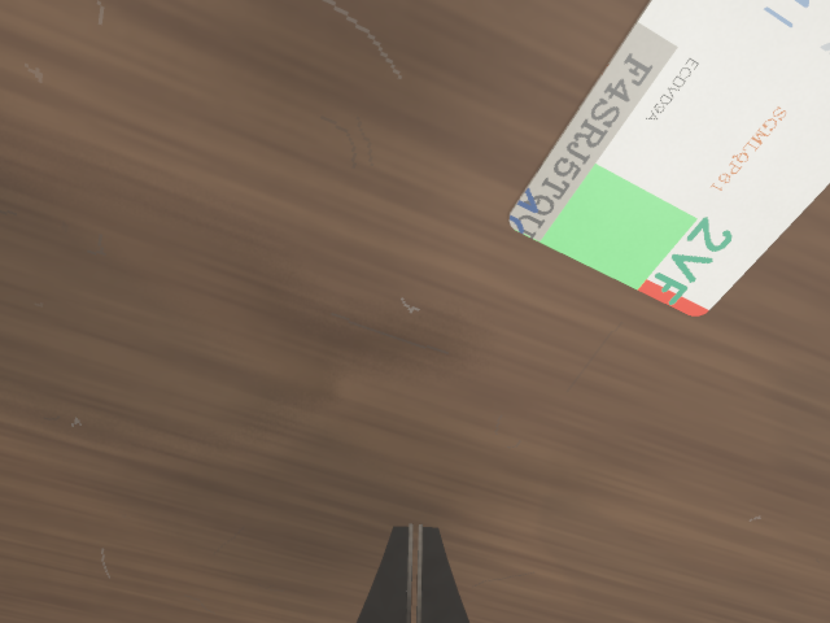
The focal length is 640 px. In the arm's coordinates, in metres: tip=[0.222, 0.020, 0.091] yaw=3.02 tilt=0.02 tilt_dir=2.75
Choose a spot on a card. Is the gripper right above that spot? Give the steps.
Card: pixel (725, 133)
Going straight down, the gripper lands at: (415, 397)
Gap right in the picture: about 0.060 m
Gap up in the picture: about 0.070 m
Picture right, in the arm's axes = (cos(yaw), sin(yaw)) = (cos(3.02), sin(3.02)) = (-0.993, 0.121)
Picture up, in the arm's axes = (-sin(yaw), cos(yaw)) = (-0.121, -0.993)
Move = gap right * picture right + gap up * picture up = 0.060 * (-0.993, 0.121) + 0.070 * (-0.121, -0.993) = (-0.068, -0.062) m
Goal = tip + move = (0.222, 0.020) + (-0.068, -0.062) = (0.154, -0.042) m
Length of the move = sqrt((-0.068)^2 + (-0.062)^2) = 0.092 m
Lined up (within 0.02 m)? 0.092 >= 0.02, so no
